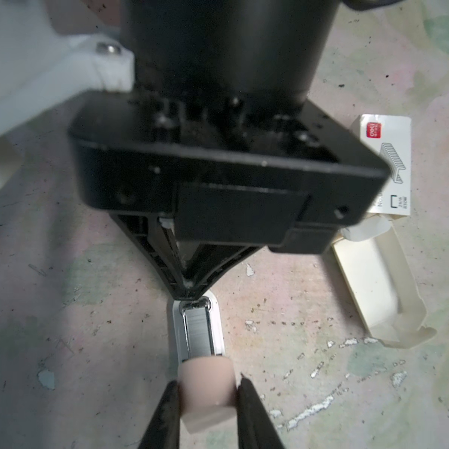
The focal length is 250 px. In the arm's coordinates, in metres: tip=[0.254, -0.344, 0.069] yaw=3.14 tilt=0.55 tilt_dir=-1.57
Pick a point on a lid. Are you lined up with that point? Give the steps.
Lid: pixel (207, 400)
Where the gripper would land: (205, 389)
Offset right in the image ≈ 0.001 m
Offset up in the image ≈ 0.000 m
Image right, in the arm's axes = (cos(yaw), sin(yaw)) = (cos(3.14), sin(3.14)) = (-1.000, 0.002)
Image up, in the arm's axes = (-sin(yaw), cos(yaw)) = (-0.002, -1.000)
Move = offset right × image right + offset up × image up = 0.001 × (-1.000, 0.002) + 0.000 × (-0.002, -1.000) = (-0.001, 0.000) m
Target = tip + move = (0.254, -0.344) + (-0.001, 0.000) = (0.253, -0.344) m
Length of the move = √((-0.001)² + 0.000²) = 0.001 m
Lined up (within 0.02 m)? 0.001 < 0.02, so yes
